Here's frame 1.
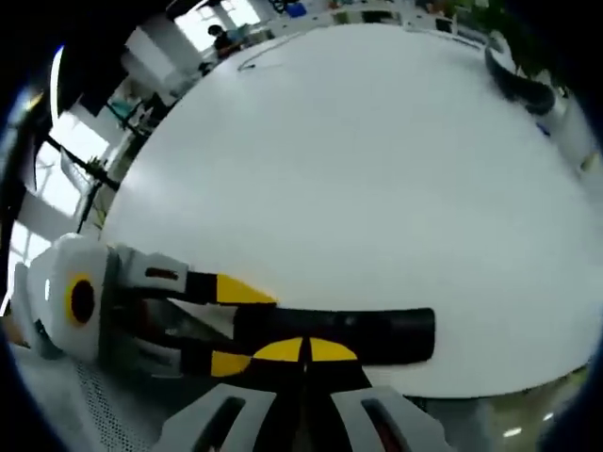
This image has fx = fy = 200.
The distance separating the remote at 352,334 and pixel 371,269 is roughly 5 centimeters.
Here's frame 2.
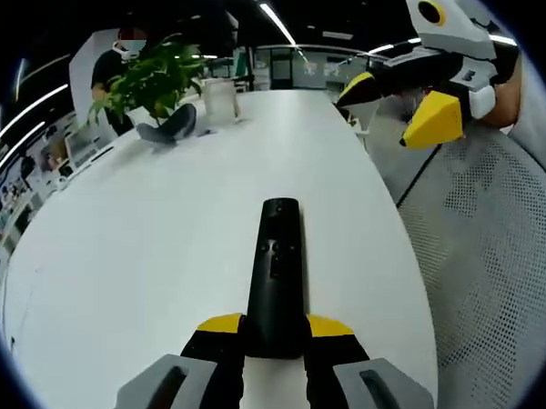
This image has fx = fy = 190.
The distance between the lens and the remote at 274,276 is 12 centimeters.
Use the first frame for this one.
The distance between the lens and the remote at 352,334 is 12 centimeters.
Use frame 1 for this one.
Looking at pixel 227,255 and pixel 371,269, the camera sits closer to pixel 371,269.
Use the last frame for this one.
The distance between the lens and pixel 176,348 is 10 centimeters.
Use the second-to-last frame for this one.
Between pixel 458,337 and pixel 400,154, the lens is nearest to pixel 458,337.
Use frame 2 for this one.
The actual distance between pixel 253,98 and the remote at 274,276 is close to 97 centimeters.
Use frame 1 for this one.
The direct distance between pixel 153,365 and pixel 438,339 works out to 21 centimeters.
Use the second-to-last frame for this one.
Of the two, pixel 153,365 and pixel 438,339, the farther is pixel 438,339.
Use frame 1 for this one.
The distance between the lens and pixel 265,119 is 26 centimeters.
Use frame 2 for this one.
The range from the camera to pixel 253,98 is 88 centimeters.
